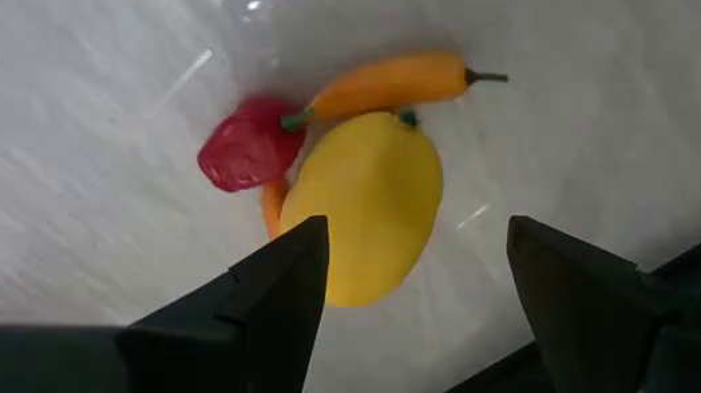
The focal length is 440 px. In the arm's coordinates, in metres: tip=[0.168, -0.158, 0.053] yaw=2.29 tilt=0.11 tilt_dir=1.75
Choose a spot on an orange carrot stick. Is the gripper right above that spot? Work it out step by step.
Orange carrot stick: at (392, 80)
Where the gripper would land: (408, 201)
Offset right in the image ≈ -0.002 m
Offset up in the image ≈ 0.031 m
Image right, in the arm's axes = (cos(yaw), sin(yaw)) = (cos(2.29), sin(2.29)) = (-0.659, 0.752)
Image up, in the arm's axes = (-sin(yaw), cos(yaw)) = (-0.752, -0.659)
Move = offset right × image right + offset up × image up = -0.002 × (-0.659, 0.752) + 0.031 × (-0.752, -0.659) = (-0.022, -0.022) m
New position = tip + move = (0.168, -0.158) + (-0.022, -0.022) = (0.146, -0.180) m
Length of the move = √((-0.022)² + (-0.022)²) = 0.031 m
Lined up (within 0.02 m)? 0.031 ≥ 0.02, so no
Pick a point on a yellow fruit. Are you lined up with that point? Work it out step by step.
Yellow fruit: at (357, 202)
Where the gripper would land: (408, 201)
Offset right in the image ≈ -0.015 m
Offset up in the image ≈ 0.003 m
Image right, in the arm's axes = (cos(yaw), sin(yaw)) = (cos(2.29), sin(2.29)) = (-0.659, 0.752)
Image up, in the arm's axes = (-sin(yaw), cos(yaw)) = (-0.752, -0.659)
Move = offset right × image right + offset up × image up = -0.015 × (-0.659, 0.752) + 0.003 × (-0.752, -0.659) = (0.008, -0.013) m
New position = tip + move = (0.168, -0.158) + (0.008, -0.013) = (0.176, -0.171) m
Length of the move = √(0.008² + (-0.013)²) = 0.015 m
Lined up (within 0.02 m)? 0.015 < 0.02, so yes
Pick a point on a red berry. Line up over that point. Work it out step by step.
Red berry: at (248, 142)
Where the gripper would land: (408, 201)
Offset right in the image ≈ -0.048 m
Offset up in the image ≈ 0.015 m
Image right, in the arm's axes = (cos(yaw), sin(yaw)) = (cos(2.29), sin(2.29)) = (-0.659, 0.752)
Image up, in the arm's axes = (-sin(yaw), cos(yaw)) = (-0.752, -0.659)
Move = offset right × image right + offset up × image up = -0.048 × (-0.659, 0.752) + 0.015 × (-0.752, -0.659) = (0.020, -0.046) m
New position = tip + move = (0.168, -0.158) + (0.020, -0.046) = (0.188, -0.204) m
Length of the move = √(0.020² + (-0.046)²) = 0.050 m
Already lined up (within 0.02 m)? 0.050 ≥ 0.02, so no
